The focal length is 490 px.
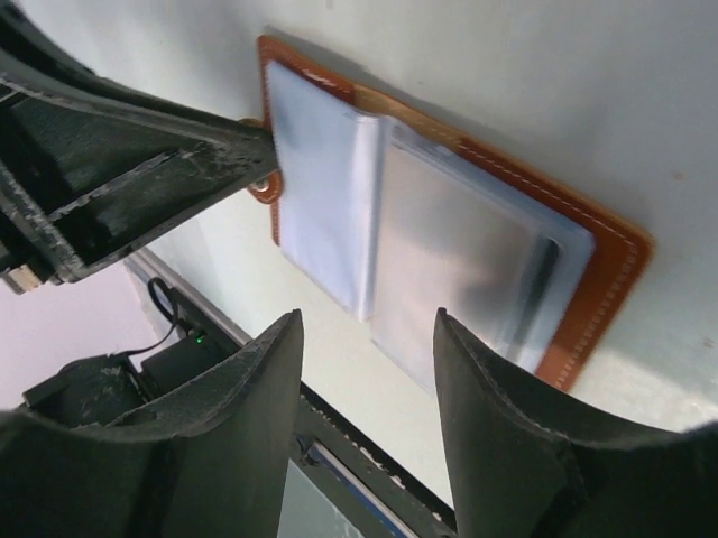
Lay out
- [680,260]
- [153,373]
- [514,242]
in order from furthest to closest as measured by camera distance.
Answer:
[153,373] > [514,242] > [680,260]

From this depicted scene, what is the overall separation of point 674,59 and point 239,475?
0.357 ft

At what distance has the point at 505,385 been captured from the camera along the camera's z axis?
0.089 metres

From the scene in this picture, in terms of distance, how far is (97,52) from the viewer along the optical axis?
1.167ft

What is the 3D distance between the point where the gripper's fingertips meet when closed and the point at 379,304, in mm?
44

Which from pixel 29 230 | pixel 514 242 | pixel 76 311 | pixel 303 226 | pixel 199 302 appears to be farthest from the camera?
pixel 76 311

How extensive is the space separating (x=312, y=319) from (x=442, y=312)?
14.2cm

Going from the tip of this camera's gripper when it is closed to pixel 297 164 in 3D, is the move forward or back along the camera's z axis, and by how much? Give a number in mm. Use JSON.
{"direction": "forward", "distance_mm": 45}

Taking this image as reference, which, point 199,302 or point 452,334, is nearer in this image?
point 452,334

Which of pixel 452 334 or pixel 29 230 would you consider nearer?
pixel 452 334

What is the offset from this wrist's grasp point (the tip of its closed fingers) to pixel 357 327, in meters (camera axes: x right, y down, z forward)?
(-0.003, 0.012, 0.089)

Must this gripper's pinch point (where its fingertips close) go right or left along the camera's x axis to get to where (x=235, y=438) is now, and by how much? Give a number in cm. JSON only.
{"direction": "left", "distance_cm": 2.2}

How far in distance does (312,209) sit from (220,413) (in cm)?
13.3

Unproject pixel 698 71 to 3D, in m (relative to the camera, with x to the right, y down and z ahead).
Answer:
(0.063, -0.037, 0.088)

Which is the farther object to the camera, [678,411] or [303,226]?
[303,226]

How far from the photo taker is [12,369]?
63.6 centimetres

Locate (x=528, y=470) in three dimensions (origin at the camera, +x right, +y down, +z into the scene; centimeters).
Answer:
(2.2, 2.6, 6.2)

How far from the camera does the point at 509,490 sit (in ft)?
0.231

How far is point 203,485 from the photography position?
0.062m

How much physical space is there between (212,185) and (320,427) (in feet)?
0.721

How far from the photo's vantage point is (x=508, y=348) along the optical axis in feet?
0.476

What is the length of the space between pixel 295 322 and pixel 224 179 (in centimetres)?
8.0

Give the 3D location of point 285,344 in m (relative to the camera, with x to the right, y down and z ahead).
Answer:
(-0.018, 0.018, 0.119)

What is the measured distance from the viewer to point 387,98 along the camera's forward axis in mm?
150

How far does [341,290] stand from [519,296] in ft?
0.314

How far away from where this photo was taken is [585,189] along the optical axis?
0.378ft

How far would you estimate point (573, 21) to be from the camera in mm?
101
